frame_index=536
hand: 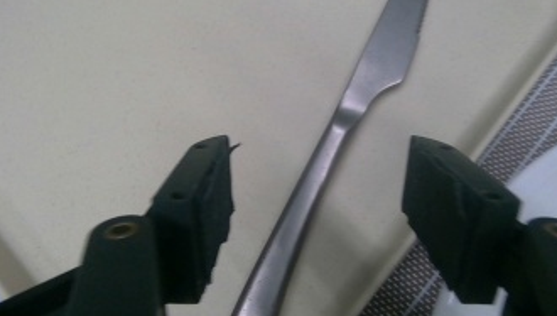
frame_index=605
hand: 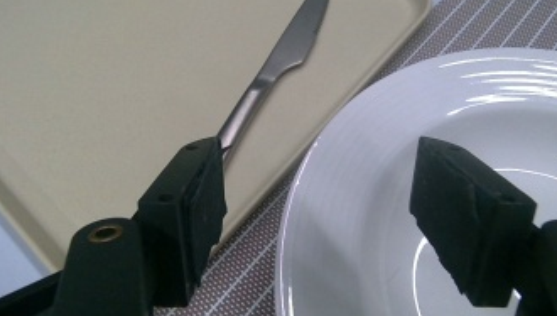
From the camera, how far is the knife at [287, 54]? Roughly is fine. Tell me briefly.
I'd estimate 22 cm.

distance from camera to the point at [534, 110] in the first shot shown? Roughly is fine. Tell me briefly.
About 15 cm.

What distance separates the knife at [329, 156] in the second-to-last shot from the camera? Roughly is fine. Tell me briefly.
14 cm from the camera.

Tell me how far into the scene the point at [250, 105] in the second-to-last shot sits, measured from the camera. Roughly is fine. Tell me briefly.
Looks like 16 cm.

